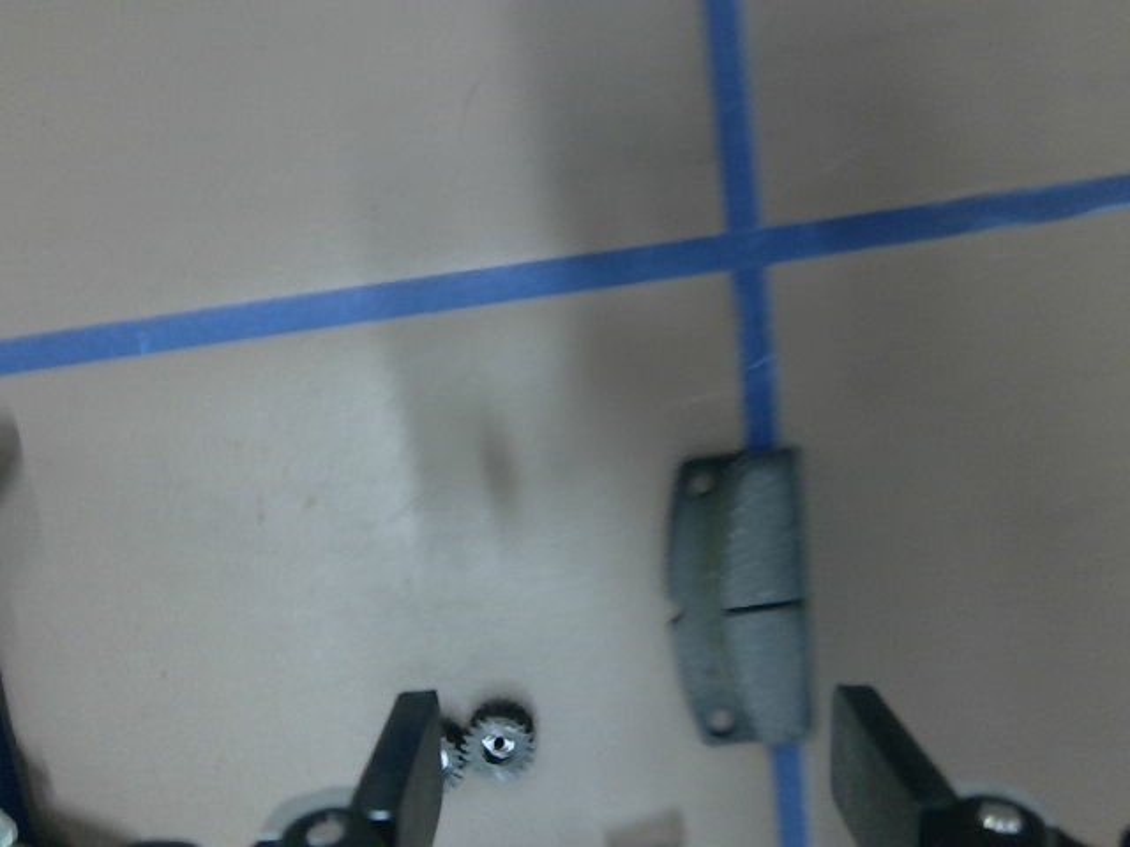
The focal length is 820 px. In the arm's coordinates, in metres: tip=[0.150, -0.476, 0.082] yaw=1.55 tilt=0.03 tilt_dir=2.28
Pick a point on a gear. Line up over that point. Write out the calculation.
Gear: at (500, 742)
Where the gripper would land: (606, 590)
Gap right in the image ≈ -0.034 m
Gap up in the image ≈ -0.049 m
Image right, in the arm's axes = (cos(yaw), sin(yaw)) = (cos(1.55), sin(1.55)) = (0.021, 1.000)
Image up, in the arm's axes = (-sin(yaw), cos(yaw)) = (-1.000, 0.021)
Move = gap right × image right + gap up × image up = -0.034 × (0.021, 1.000) + (-0.049) × (-1.000, 0.021) = (0.048, -0.035) m
Target = tip + move = (0.150, -0.476) + (0.048, -0.035) = (0.198, -0.511) m
Length of the move = √(0.048² + (-0.035)²) = 0.059 m
Lined up before the move (within 0.02 m)? 0.059 ≥ 0.02, so no
